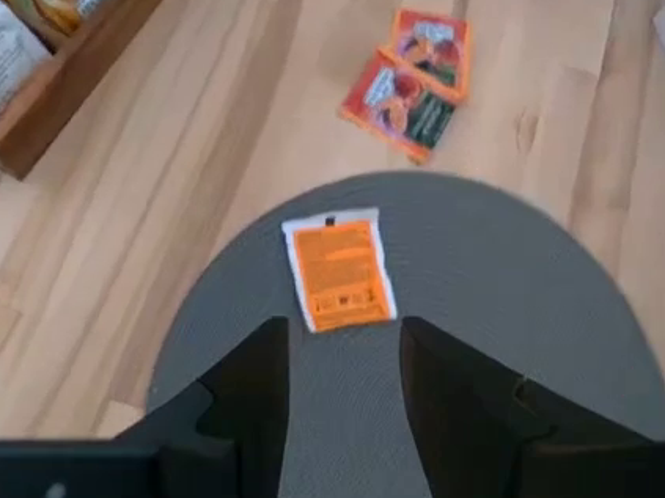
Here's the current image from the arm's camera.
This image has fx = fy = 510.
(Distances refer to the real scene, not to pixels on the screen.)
the spot at x=321, y=121 to the spot at x=632, y=241 dist:
265 mm
the spot at x=43, y=426 to the spot at x=241, y=186 dist:
194 mm
the spot at x=87, y=106 to the spot at x=370, y=5 dist:
235 mm
the spot at x=43, y=426 camera distance:
287 mm
which nearer the spot at x=370, y=5 vs the spot at x=241, y=186:
The spot at x=241, y=186
more distant: the spot at x=632, y=241 or the spot at x=87, y=106:
The spot at x=632, y=241
